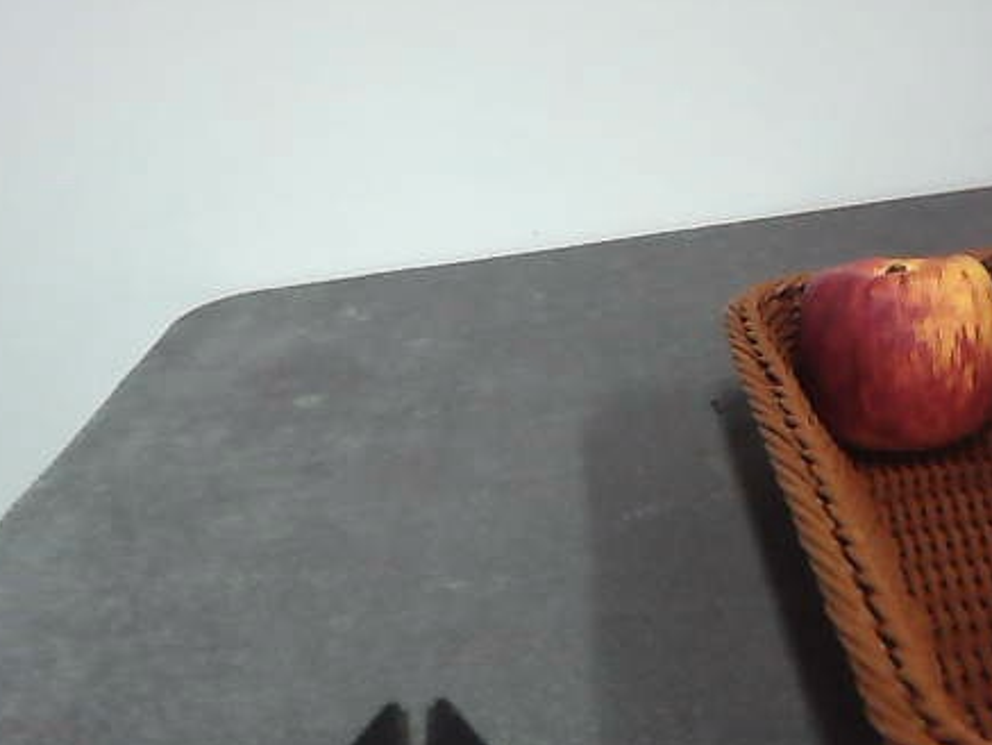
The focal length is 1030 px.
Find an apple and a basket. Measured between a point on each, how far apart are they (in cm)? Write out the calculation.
Apple: at (904, 335), depth ~ 35.1 cm
Basket: at (970, 562), depth ~ 32.6 cm
Gap across the image ~ 7.6 cm
Depth gap = 35.1 - 32.6 = 2.5 cm
Total distance = sqrt(gap across the image**2 + depth gap**2) = sqrt(7.6**2 + 2.5**2) = 8.0 cm
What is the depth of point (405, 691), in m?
0.335
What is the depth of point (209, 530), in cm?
45.1
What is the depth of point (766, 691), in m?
0.307
